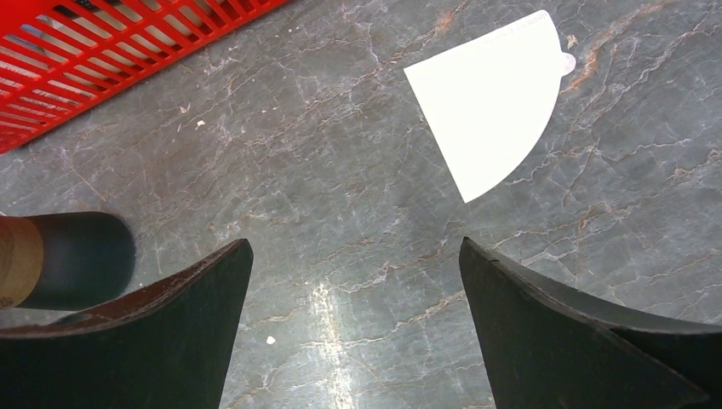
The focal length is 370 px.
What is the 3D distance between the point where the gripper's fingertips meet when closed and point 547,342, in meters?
0.082

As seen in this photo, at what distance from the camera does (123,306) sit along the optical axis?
83 mm

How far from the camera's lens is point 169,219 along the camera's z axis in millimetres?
332

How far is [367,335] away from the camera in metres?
0.276

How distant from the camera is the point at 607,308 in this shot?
7.9 cm

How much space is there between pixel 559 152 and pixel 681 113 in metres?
0.080

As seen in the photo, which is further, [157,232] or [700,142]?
[157,232]

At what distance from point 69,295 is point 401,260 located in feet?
0.872

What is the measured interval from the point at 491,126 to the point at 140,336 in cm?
26.2

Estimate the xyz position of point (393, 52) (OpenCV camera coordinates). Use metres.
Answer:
(0.028, -0.126, 0.302)

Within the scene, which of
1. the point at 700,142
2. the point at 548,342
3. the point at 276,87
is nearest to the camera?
the point at 548,342

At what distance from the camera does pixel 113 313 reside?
7.7 cm

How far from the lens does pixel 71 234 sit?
0.294 metres

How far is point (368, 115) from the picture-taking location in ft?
0.984

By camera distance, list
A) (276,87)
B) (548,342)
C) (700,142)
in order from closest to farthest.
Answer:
(548,342), (700,142), (276,87)

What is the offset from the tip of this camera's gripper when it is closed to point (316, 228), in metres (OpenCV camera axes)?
(-0.033, 0.001, 0.148)

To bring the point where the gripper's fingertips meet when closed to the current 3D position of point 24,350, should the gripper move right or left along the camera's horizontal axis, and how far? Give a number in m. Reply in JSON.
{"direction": "left", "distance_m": 0.043}

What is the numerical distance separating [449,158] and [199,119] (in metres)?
0.228

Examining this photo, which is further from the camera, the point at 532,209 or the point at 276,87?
the point at 276,87

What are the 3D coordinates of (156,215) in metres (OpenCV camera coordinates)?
(-0.187, 0.009, 0.335)

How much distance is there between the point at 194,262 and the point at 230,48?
0.651 feet

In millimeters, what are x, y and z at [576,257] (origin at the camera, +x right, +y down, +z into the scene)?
(149, 36, 250)

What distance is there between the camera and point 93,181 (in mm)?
359

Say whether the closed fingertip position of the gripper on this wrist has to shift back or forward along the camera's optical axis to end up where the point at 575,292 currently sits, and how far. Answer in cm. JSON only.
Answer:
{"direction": "back", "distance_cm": 5.8}

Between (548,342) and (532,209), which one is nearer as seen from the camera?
(548,342)

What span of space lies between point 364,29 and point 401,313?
0.770 feet

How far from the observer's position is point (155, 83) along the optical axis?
1.170ft
